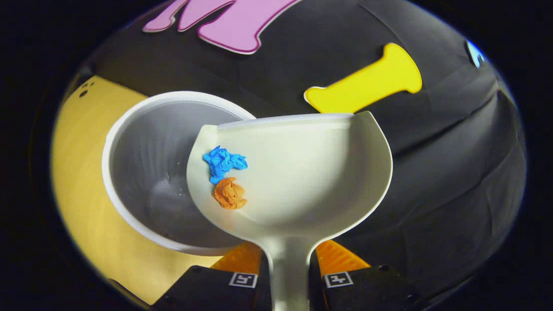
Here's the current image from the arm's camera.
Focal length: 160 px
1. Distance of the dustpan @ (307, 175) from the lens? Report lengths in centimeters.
15.2 cm
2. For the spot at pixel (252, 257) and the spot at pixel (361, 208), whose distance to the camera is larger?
The spot at pixel (361, 208)
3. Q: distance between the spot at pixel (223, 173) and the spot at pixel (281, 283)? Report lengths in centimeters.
13.1 cm
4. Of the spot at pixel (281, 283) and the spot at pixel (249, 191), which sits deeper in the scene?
The spot at pixel (249, 191)
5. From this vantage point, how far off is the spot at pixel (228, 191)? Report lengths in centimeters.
14.8 cm
